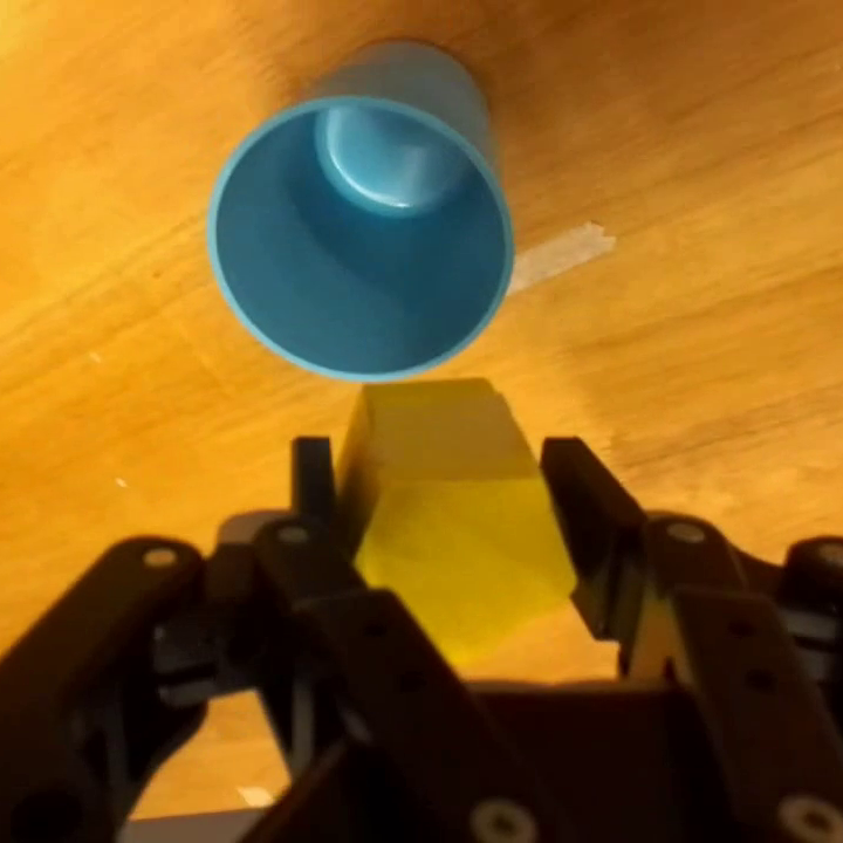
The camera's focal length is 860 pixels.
**What is the real-world size of the yellow block at its longest?
A: 2.7 cm
B: 1.4 cm
C: 4.9 cm
D: 0.8 cm**
C

**Give me the range from the camera to the yellow block.
A: 28.9 cm
B: 13.5 cm**
B

**Planning a pinch grasp on the yellow block: how wide is it?
A: 13.8 cm
B: 3.1 cm
C: 1.4 cm
D: 6.5 cm**
B

**In this picture, how far from the camera is the blue cup?
A: 27.3 cm
B: 53.4 cm**
A

